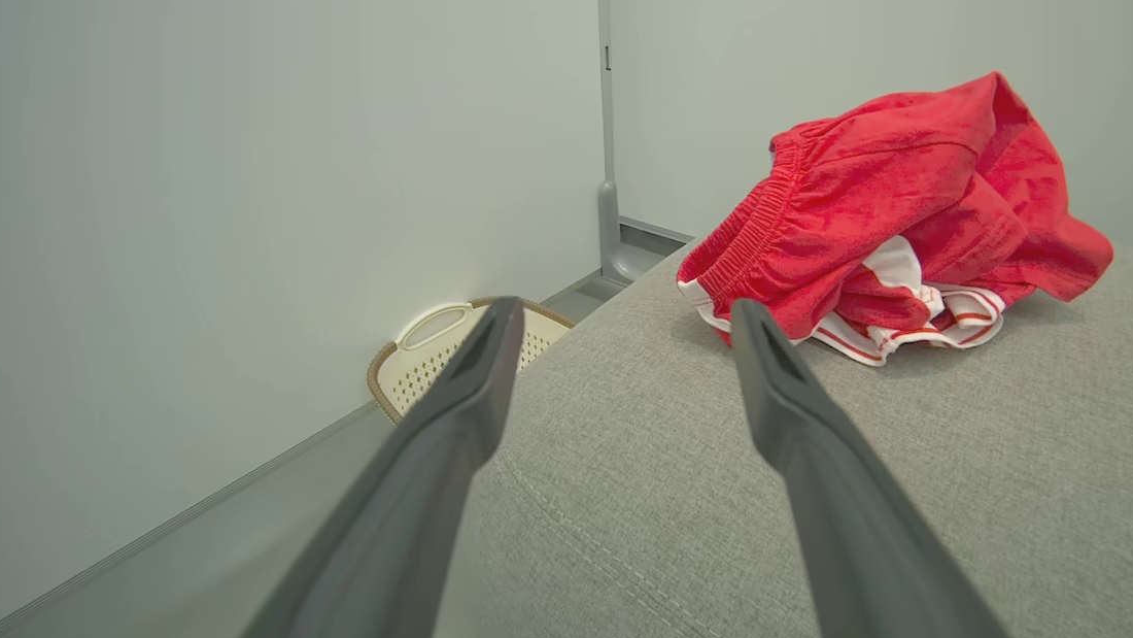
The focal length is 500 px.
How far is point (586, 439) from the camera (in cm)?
27.6
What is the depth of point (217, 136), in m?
0.457
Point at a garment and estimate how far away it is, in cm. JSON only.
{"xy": [890, 211], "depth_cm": 26.8}
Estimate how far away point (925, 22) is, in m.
0.685
